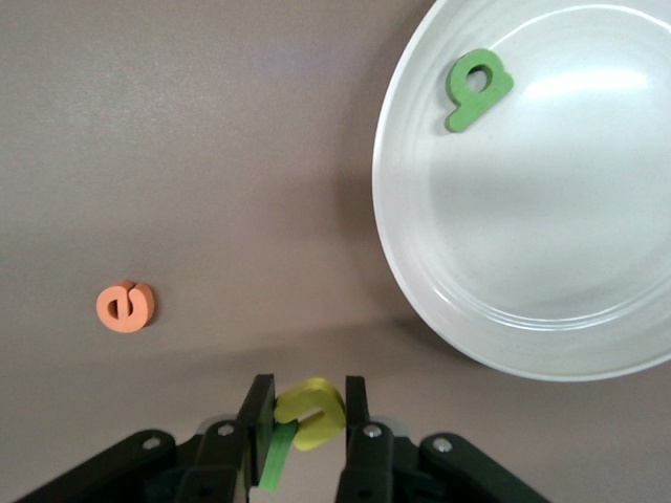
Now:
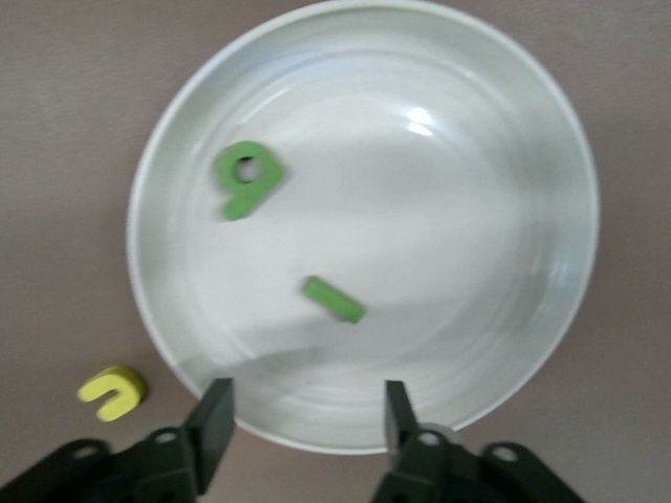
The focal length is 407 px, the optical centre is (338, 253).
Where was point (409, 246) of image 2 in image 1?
[619, 168]
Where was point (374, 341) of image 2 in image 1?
[571, 269]
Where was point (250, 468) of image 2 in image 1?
[424, 404]
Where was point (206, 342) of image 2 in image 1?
[415, 257]
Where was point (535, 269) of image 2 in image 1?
out of view
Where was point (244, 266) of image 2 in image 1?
[454, 183]
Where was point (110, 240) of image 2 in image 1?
[325, 153]
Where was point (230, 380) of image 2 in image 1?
on the gripper
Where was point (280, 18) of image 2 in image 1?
out of view
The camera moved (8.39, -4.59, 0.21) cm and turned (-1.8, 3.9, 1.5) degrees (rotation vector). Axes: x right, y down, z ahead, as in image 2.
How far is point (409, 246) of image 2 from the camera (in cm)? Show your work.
Match in image 1: (619, 168)
Lens distortion: small
With the camera's turn undone = (619, 168) rotated by (1.8, -3.9, -1.5) degrees = (579, 152)
Shift in x = 579 - 409 = 170 px
Pixels from centre = 579 - 338 = 241 px
Depth = (focal length * move right - pixels from centre * move ahead) / shift = (407 * 8.39 - 241 * 0.21) / 170 = (3414.73 - 50.61) / 170 = 3364.12 / 170 = 19.8 cm
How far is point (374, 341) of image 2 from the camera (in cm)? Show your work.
Match in image 1: (571, 269)
Lens distortion: small
With the camera's turn undone = (571, 269) rotated by (1.8, -3.9, -1.5) degrees = (536, 250)
Shift in x = 536 - 374 = 162 px
Pixels from centre = 536 - 338 = 198 px
Depth = (focal length * move right - pixels from centre * move ahead) / shift = (407 * 8.39 - 198 * 0.21) / 162 = (3414.73 - 41.58) / 162 = 3373.15 / 162 = 20.8 cm
